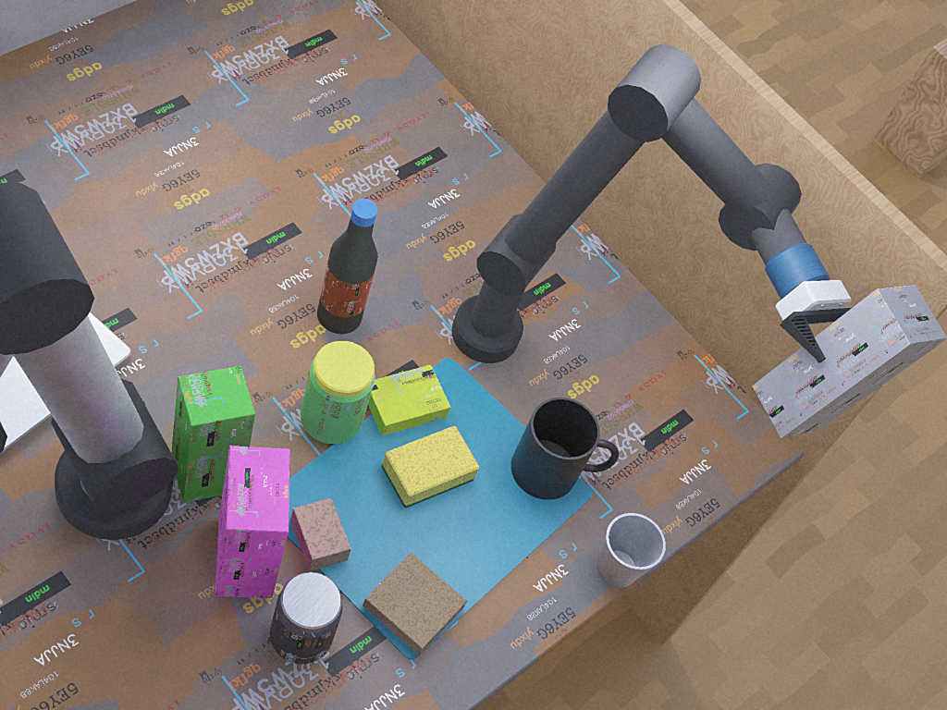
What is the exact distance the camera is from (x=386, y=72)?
223.7cm

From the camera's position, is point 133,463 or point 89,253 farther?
point 89,253

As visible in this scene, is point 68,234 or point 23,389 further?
point 68,234

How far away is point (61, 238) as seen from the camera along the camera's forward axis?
1.324 m

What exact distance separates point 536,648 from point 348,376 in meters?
0.394

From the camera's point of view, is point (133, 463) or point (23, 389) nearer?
point (133, 463)

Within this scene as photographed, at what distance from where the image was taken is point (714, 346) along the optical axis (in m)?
2.143

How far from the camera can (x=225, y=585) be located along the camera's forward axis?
1.718 m

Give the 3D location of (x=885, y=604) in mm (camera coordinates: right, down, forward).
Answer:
(765, 463, 2796)

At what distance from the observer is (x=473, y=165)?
7.141ft

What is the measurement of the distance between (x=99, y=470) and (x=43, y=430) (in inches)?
8.07

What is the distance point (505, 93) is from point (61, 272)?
42.71 inches

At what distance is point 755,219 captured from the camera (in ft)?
5.631

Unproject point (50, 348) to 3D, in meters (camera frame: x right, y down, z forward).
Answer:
(-0.390, -0.006, 1.390)

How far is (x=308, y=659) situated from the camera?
170.8 centimetres

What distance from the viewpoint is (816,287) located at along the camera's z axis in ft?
5.498

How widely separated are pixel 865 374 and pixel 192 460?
75.3 centimetres

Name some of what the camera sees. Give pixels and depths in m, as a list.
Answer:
- mug (562,438): 1.929 m
- jar (306,618): 1.641 m
